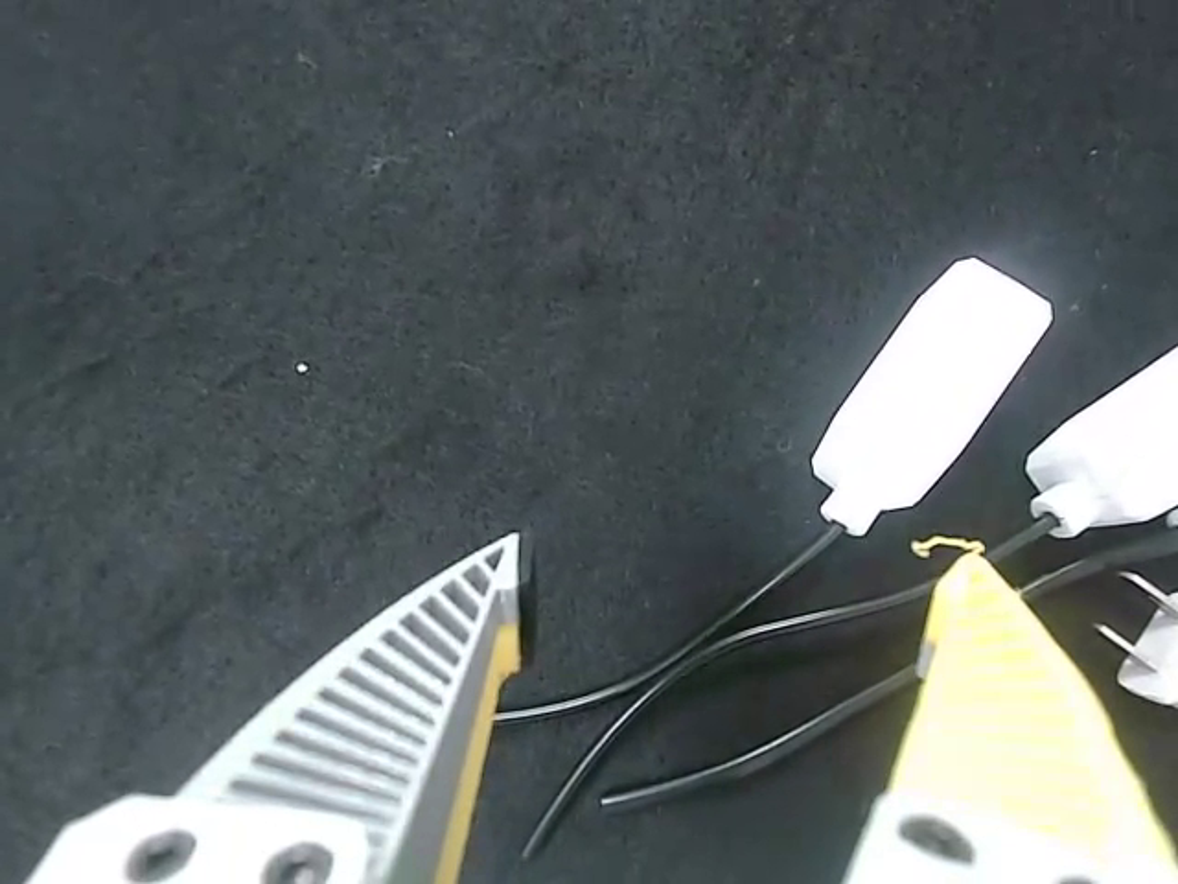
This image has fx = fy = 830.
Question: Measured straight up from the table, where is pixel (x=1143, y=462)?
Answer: It's 2.5 cm up.

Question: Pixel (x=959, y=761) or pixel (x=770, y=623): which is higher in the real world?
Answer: It's pixel (x=959, y=761).

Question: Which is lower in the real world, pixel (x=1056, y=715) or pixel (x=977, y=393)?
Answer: Pixel (x=977, y=393) is lower.

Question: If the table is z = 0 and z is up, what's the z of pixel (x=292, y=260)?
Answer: Its height is 0.0 cm.

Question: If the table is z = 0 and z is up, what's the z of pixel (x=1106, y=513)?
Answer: Its height is 1.8 cm.

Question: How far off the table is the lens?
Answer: The camera is at 18.7 cm.

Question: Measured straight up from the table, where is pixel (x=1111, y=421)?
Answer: Its height is 2.2 cm.

